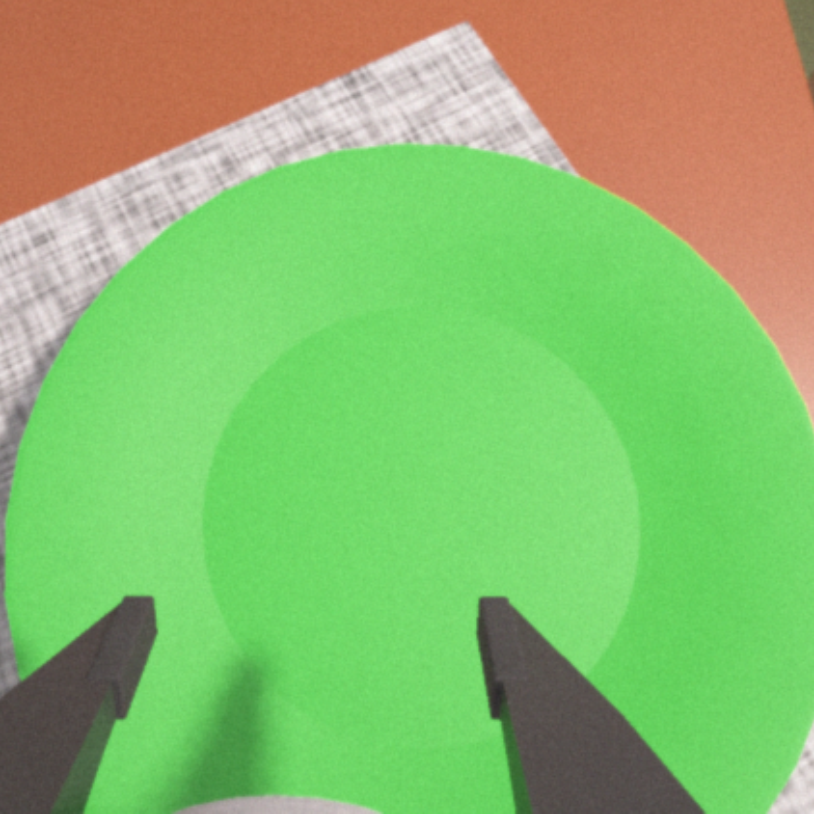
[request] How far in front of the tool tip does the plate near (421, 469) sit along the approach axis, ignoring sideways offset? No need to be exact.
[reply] About 9 centimetres.
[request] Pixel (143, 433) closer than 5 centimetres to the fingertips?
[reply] No.
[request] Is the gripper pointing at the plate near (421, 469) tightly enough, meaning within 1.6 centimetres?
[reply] No.
